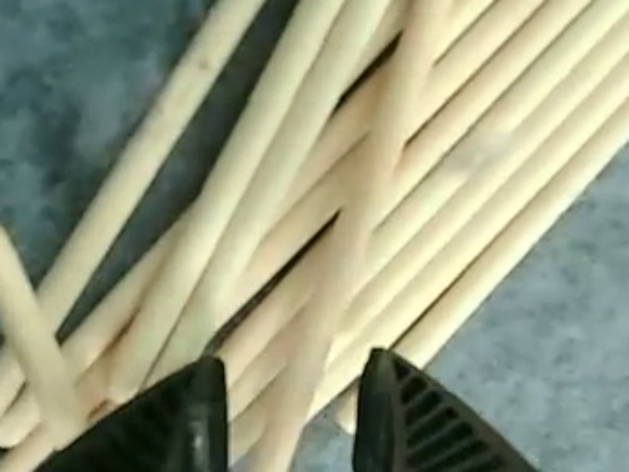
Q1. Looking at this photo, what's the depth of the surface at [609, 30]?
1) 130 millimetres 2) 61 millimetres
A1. 1

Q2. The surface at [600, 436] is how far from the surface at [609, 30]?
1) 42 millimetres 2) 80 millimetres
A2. 2

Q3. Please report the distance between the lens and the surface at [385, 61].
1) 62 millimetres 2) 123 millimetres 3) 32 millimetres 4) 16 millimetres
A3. 2

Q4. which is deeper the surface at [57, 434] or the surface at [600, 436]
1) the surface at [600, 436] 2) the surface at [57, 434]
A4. 1

